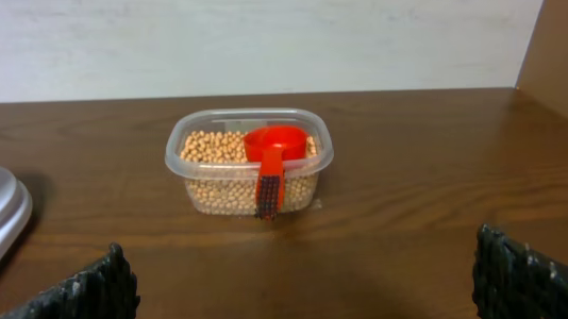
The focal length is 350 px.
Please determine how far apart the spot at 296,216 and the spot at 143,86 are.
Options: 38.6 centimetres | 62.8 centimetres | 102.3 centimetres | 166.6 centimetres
38.6 centimetres
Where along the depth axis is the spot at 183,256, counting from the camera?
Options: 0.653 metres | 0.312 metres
0.312 metres
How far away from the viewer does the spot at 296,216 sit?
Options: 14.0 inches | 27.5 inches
14.0 inches
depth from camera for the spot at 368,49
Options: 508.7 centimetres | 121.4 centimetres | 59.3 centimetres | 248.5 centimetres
59.3 centimetres
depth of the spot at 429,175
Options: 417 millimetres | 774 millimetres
417 millimetres
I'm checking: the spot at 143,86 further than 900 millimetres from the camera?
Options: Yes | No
No
